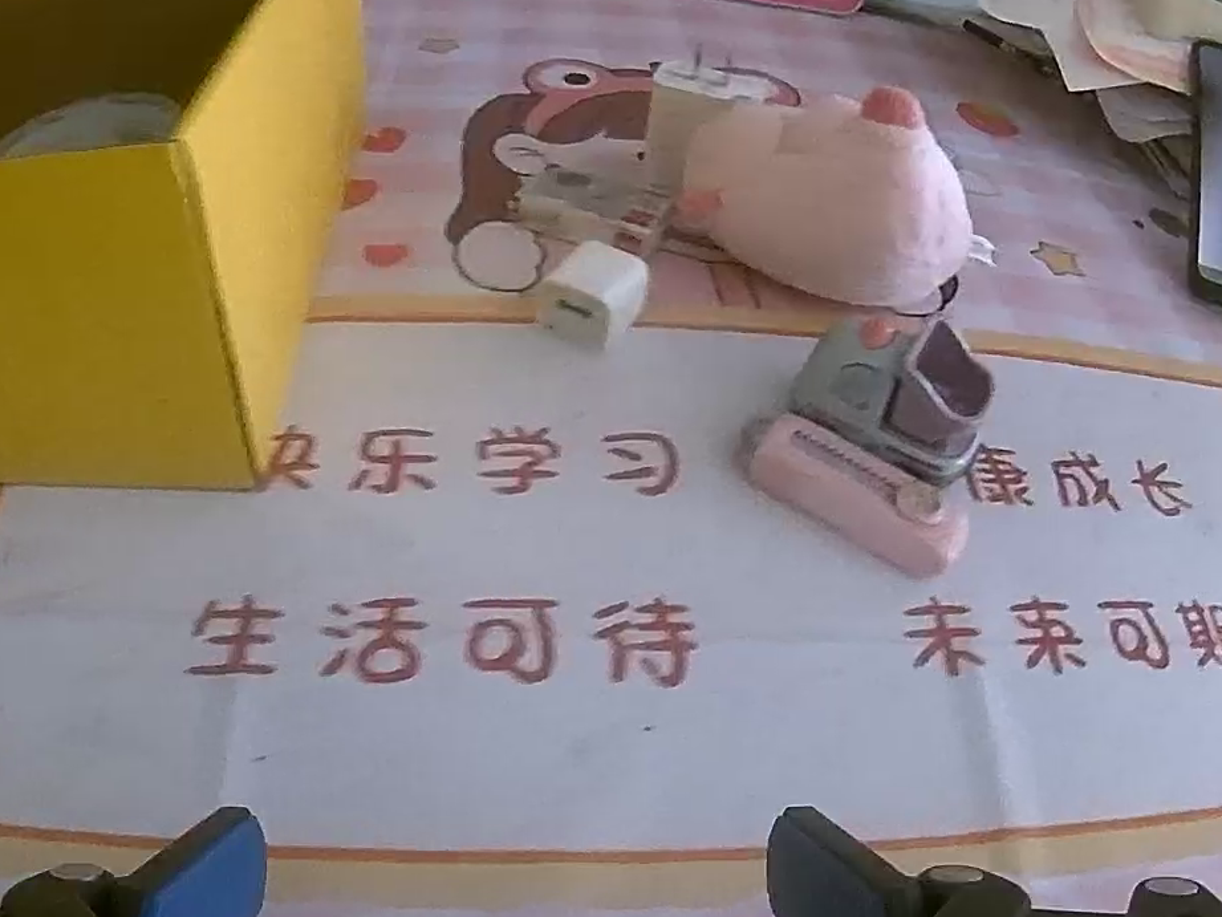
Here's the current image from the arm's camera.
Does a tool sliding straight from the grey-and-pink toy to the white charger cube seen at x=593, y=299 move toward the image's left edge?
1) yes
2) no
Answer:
1)
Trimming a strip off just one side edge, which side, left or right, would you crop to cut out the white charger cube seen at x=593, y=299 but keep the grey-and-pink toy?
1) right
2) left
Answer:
2)
